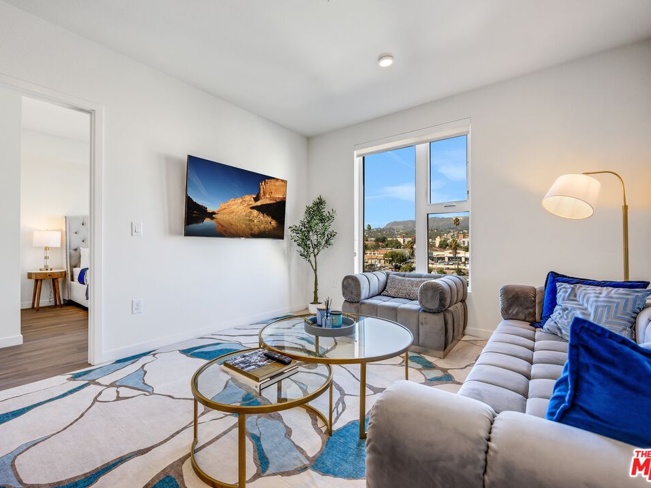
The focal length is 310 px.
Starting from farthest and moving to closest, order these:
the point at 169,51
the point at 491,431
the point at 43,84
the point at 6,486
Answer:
the point at 169,51 → the point at 43,84 → the point at 6,486 → the point at 491,431

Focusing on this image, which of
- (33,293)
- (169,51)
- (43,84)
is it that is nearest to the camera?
(43,84)

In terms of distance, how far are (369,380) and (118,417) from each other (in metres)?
1.59

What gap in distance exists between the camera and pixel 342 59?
276cm

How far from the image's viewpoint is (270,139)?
4.12 m

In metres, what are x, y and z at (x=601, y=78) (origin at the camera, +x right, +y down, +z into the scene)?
(2.38, -1.43, 2.73)

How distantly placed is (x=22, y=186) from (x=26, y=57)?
3376 millimetres

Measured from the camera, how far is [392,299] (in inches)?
130

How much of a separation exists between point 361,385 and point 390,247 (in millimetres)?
2647

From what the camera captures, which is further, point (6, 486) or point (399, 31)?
point (399, 31)

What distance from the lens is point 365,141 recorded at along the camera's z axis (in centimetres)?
414

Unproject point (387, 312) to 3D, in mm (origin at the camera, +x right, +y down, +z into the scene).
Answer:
(598, 658, 3022)

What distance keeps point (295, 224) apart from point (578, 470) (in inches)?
159

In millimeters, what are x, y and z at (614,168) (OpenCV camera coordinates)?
(2449, -642, 2701)

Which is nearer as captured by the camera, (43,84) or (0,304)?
(43,84)

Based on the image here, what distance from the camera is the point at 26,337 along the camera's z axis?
125 inches

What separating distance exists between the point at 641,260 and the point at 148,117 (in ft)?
14.5

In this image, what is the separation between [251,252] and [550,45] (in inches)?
138

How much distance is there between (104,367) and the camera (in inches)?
96.2

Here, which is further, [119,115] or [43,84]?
[119,115]

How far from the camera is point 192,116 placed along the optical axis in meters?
3.22

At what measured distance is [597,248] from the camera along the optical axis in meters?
2.76

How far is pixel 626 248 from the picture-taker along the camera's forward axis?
7.86 feet
